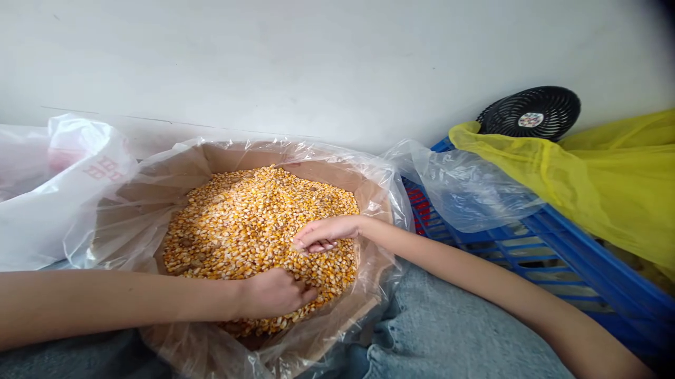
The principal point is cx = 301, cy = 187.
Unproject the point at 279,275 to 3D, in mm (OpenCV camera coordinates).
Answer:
(-30, 163, 232)

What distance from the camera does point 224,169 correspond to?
0.442 m

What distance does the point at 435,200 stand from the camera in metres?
0.282

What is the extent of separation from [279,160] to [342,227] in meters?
0.302

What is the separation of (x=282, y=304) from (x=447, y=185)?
0.369 metres

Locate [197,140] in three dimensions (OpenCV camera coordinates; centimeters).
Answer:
(-21.4, -13.2, 34.2)

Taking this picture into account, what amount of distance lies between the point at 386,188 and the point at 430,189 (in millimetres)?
70

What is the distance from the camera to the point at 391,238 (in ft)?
0.766

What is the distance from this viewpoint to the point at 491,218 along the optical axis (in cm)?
25.2

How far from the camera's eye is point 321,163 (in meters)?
0.431

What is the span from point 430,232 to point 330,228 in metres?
0.331

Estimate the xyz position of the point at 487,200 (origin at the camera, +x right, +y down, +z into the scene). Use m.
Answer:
(0.301, 0.026, 0.267)

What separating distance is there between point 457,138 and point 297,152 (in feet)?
1.033

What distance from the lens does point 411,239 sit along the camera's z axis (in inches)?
8.81

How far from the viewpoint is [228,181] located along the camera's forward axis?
0.448m

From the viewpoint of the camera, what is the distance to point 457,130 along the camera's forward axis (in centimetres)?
30.4

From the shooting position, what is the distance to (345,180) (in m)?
0.448

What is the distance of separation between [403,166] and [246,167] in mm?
383
